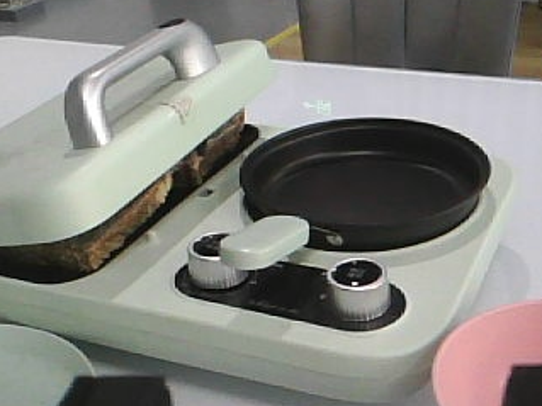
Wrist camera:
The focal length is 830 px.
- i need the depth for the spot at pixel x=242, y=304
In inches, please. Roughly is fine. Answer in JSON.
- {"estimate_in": 18}
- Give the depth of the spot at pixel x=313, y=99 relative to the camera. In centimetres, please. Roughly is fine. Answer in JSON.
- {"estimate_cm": 88}
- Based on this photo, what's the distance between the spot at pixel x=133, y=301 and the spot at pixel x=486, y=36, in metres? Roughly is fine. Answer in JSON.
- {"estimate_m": 1.41}
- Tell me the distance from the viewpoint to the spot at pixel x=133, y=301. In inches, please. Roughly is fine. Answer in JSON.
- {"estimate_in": 18}
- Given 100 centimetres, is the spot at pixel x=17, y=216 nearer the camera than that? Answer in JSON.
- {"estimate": true}
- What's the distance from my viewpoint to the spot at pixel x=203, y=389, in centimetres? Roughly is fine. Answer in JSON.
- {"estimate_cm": 48}
